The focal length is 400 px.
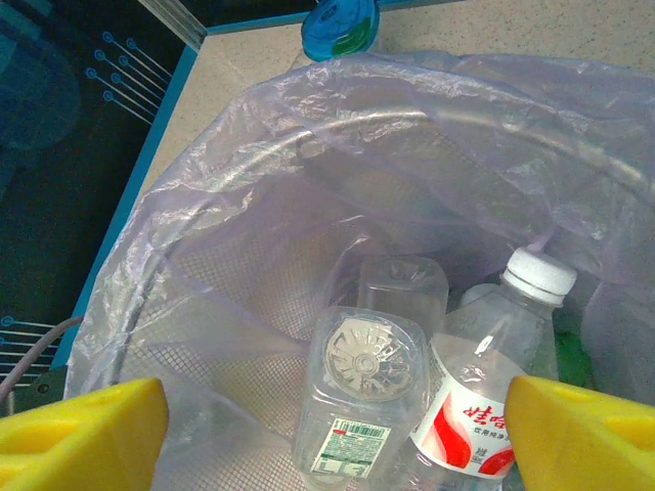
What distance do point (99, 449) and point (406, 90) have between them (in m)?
0.14

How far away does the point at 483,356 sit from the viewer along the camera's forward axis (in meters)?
0.21

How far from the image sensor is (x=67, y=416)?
0.233 feet

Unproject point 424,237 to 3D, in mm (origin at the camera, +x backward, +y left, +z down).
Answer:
(-252, -60, -7)

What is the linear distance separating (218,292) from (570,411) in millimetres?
202

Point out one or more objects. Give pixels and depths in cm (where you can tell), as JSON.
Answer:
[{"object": "square clear bottle", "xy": [360, 384]}, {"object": "translucent lavender bag", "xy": [205, 205], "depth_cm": 19.9}, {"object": "white-capped bottle", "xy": [491, 394], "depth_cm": 20.1}]

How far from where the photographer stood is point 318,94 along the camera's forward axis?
160mm

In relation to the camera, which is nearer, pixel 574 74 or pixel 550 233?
pixel 574 74

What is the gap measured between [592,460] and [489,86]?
0.11 metres

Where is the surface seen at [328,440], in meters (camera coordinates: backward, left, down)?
(-0.214, 0.001, 0.102)

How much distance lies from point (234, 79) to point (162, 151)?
19.2 centimetres

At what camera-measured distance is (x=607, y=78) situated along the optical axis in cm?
10.6

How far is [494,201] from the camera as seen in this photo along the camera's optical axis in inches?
6.90

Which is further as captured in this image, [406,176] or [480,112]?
[406,176]

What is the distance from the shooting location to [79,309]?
74.8 cm

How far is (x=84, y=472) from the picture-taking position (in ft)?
0.21

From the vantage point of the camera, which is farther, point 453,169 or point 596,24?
point 596,24

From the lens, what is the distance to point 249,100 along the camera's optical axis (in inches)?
6.76
